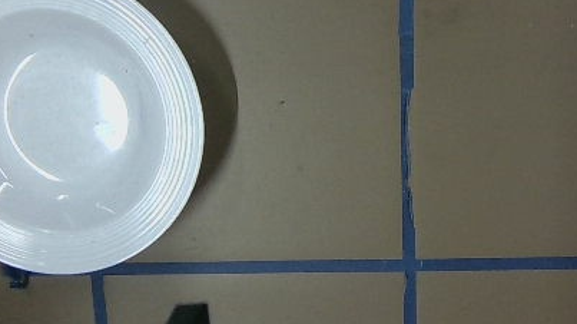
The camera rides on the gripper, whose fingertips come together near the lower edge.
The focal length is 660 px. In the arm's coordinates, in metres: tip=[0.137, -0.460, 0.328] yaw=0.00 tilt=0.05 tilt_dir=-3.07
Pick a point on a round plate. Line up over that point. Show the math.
Round plate: pixel (52, 118)
Spot straight below the gripper: (399, 109)
Gap right in the picture ≈ -0.259 m
Gap up in the picture ≈ -0.003 m
Picture right, in the arm's axes = (cos(yaw), sin(yaw)) = (cos(0.00), sin(0.00)) = (1.000, 0.000)
Picture up, in the arm's axes = (-sin(yaw), cos(yaw)) = (0.000, 1.000)
Move = gap right * picture right + gap up * picture up = -0.259 * (1.000, 0.000) + (-0.003) * (0.000, 1.000) = (-0.259, -0.003) m
Target = tip + move = (0.137, -0.460) + (-0.259, -0.003) = (-0.122, -0.463) m
Length of the move = sqrt((-0.259)^2 + (-0.003)^2) = 0.259 m
Already lined up (within 0.02 m)? 0.259 >= 0.02, so no
